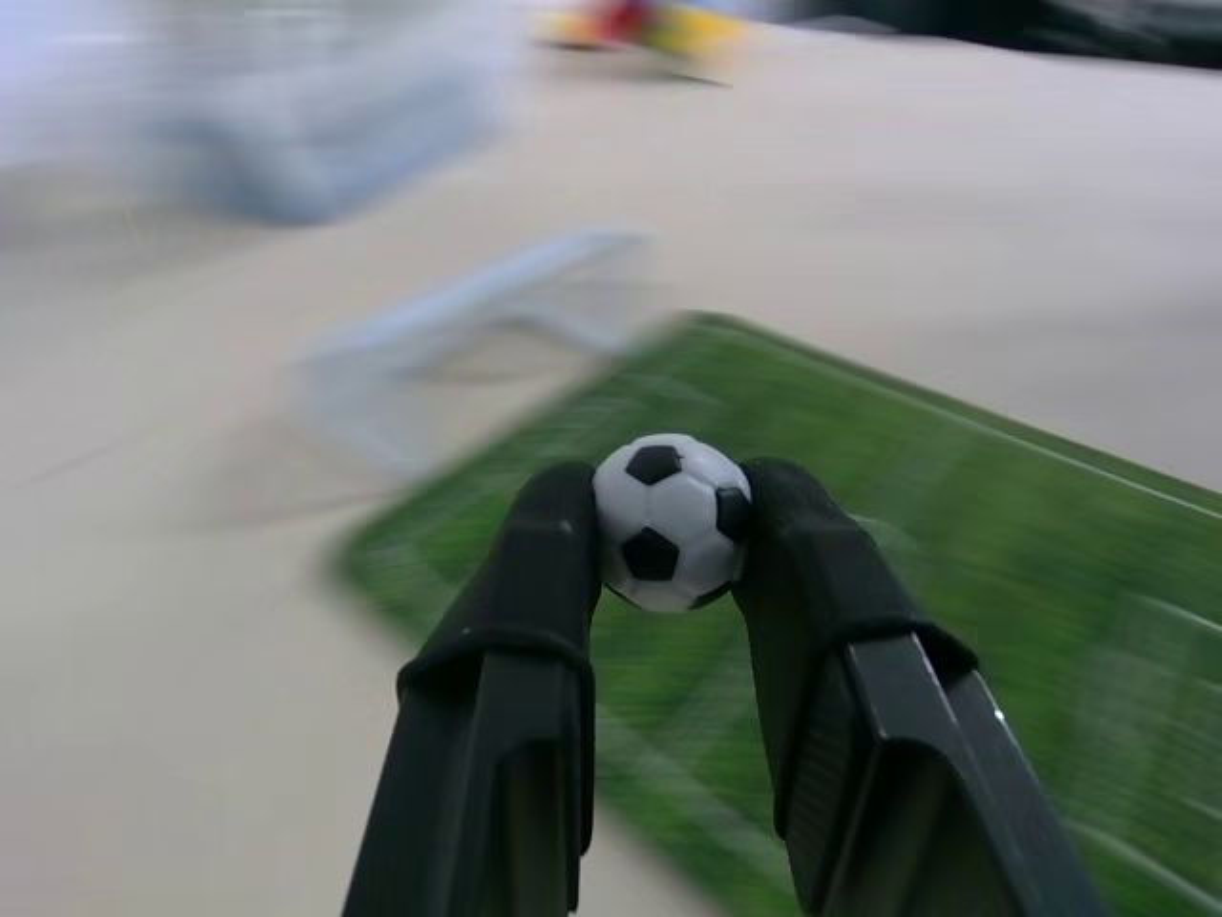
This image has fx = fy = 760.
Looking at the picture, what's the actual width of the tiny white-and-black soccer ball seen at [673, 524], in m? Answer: 0.016 m.
